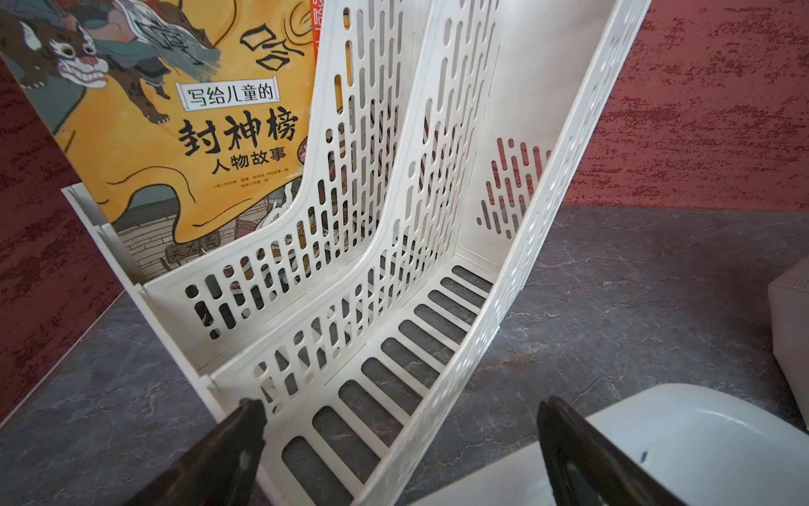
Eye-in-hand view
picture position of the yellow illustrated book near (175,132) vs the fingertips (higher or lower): higher
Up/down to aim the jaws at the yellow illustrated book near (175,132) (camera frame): up
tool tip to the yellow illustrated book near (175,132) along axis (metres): 0.118
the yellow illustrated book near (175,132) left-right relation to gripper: left
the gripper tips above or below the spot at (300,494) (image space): above
